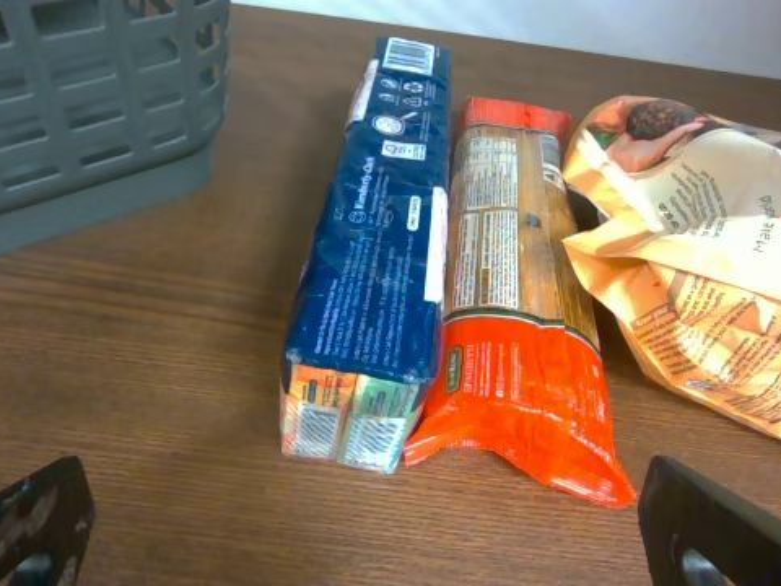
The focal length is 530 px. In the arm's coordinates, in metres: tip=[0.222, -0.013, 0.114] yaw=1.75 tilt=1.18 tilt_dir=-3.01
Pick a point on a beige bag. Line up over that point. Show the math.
Beige bag: at (736, 261)
Spot straight below the gripper: below the image
Offset right in the image ≈ 0.153 m
Offset up in the image ≈ 0.117 m
Image right, in the arm's axes = (cos(yaw), sin(yaw)) = (cos(1.75), sin(1.75)) = (-0.178, 0.984)
Image up, in the arm's axes = (-sin(yaw), cos(yaw)) = (-0.984, -0.178)
Move = offset right × image right + offset up × image up = 0.153 × (-0.178, 0.984) + 0.117 × (-0.984, -0.178) = (-0.142, 0.130) m
Target = tip + move = (0.222, -0.013) + (-0.142, 0.130) = (0.080, 0.117) m
Length of the move = √((-0.142)² + 0.130²) = 0.193 m
Lined up already (within 0.02 m)? 0.193 ≥ 0.02, so no
